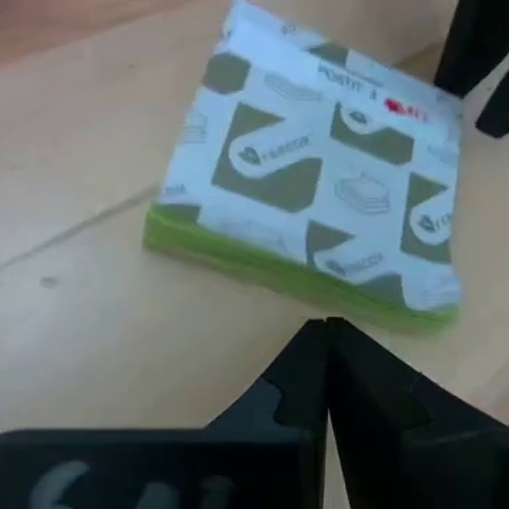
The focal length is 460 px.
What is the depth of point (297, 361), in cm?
8.0
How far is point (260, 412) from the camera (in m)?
0.062
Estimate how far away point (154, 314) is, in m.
0.103
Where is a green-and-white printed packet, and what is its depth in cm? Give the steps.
Pixel: (314, 171)
Endpoints: (193, 102), (453, 208)
Apparent size = √((453 − 193)² + (208 − 102)²) = 281 px
True size ≈ 7.3 cm
Depth = focal length × true size ÷ apparent size = 460 × 7.3 ÷ 281 = 12.0 cm
